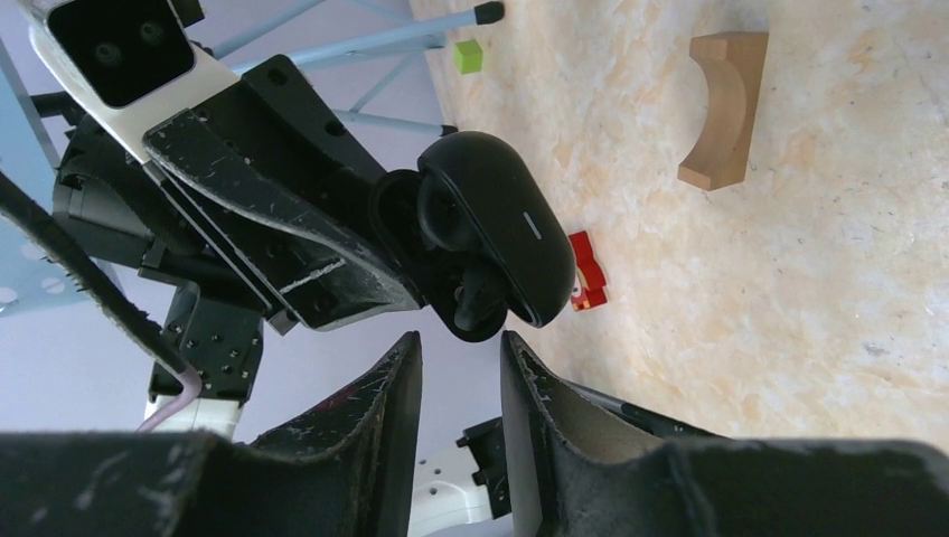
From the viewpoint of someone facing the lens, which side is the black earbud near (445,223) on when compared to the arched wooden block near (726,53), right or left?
right
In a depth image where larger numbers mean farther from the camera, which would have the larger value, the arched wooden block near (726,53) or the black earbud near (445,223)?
the arched wooden block
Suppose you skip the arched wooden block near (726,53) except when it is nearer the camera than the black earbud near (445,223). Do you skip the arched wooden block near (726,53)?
yes
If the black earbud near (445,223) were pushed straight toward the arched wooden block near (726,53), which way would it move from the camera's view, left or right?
right
